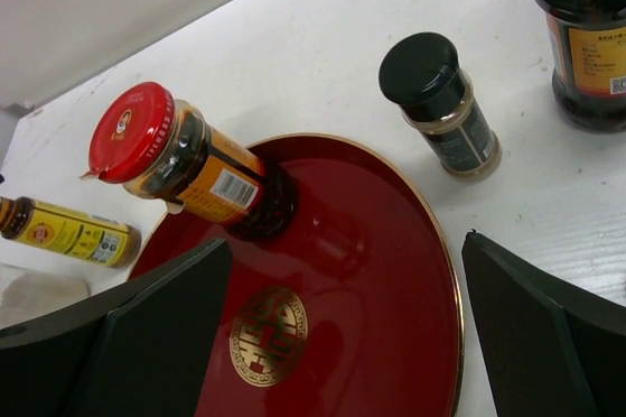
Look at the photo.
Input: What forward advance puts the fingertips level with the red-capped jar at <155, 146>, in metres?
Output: 0.093
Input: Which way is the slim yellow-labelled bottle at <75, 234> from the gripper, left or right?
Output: left
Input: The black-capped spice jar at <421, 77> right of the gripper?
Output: Yes
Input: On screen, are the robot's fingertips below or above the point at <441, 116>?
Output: Below
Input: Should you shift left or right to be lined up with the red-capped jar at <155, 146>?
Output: left
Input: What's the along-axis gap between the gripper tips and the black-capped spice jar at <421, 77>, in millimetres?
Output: 94
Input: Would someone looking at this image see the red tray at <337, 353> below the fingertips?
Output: Yes
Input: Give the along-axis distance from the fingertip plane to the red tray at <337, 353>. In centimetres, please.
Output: 2.1
